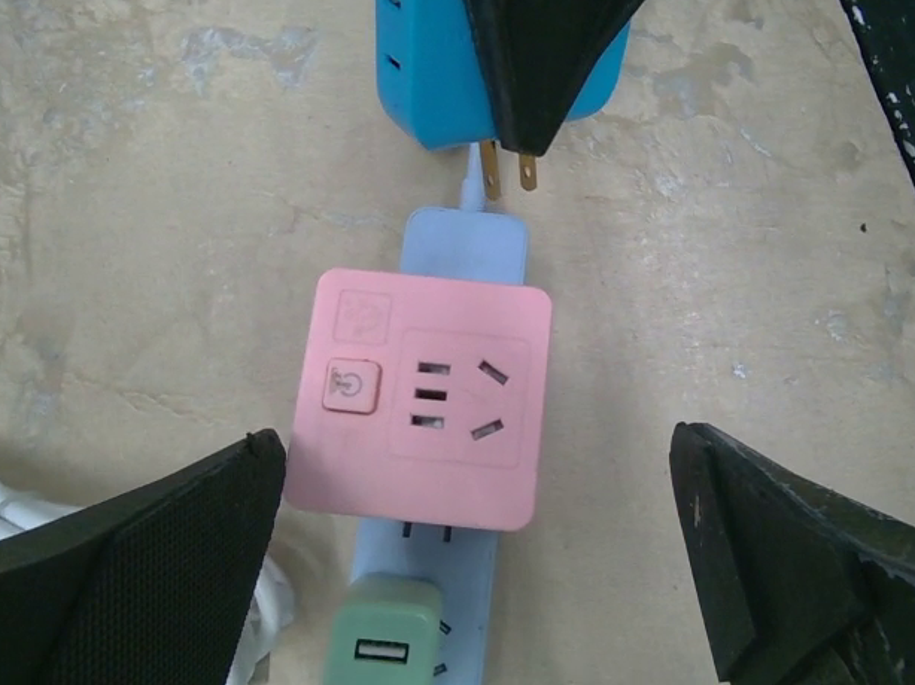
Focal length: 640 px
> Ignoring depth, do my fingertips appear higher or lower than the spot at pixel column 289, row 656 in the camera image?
Higher
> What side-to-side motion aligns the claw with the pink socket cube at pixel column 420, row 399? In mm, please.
16 mm to the left
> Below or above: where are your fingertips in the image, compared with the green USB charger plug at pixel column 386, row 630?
Above
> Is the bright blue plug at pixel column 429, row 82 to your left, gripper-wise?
Yes
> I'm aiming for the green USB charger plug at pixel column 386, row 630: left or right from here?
Left
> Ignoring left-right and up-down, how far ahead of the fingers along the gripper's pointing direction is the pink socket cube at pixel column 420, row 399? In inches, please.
0.3 in
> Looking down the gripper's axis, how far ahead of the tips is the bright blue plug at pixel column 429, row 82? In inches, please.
2.1 in
